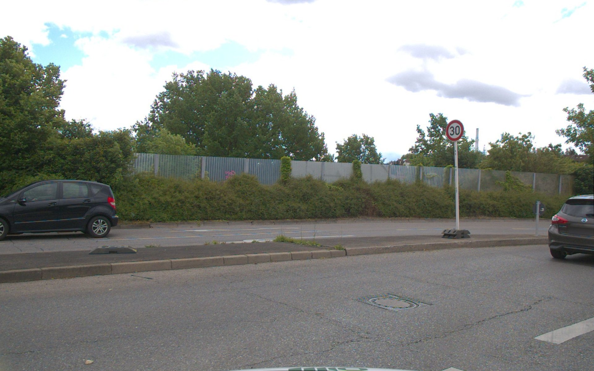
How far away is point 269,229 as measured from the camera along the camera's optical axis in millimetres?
18251

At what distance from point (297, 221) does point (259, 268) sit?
39.5 feet

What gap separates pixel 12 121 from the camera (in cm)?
1797

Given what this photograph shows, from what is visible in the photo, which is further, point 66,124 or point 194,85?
point 194,85

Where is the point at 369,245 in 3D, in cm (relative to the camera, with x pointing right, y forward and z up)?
(160, 1174, -140)

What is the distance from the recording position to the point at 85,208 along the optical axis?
555 inches

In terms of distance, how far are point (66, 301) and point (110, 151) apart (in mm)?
12582

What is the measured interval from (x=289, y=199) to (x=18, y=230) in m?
11.2

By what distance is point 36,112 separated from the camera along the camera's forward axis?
1730 centimetres

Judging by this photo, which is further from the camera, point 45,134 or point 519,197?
point 519,197

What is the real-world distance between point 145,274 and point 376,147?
68.2m

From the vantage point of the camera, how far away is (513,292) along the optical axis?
7.62m

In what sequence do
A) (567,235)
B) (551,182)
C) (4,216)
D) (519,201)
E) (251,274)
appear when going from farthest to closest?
(551,182) > (519,201) > (4,216) > (567,235) > (251,274)

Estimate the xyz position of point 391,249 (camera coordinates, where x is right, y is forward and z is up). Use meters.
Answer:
(2.08, 11.59, -1.48)

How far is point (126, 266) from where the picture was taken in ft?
26.5

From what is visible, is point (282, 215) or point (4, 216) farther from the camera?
point (282, 215)

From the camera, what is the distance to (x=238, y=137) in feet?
140

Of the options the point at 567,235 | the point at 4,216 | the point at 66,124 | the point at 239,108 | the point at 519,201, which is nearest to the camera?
the point at 567,235

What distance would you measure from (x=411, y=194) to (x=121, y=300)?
20.4 m

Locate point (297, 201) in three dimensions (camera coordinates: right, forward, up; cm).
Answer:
(-18, 2204, -78)

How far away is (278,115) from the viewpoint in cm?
4505

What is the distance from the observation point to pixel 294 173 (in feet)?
77.1

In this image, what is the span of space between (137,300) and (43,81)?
15755mm
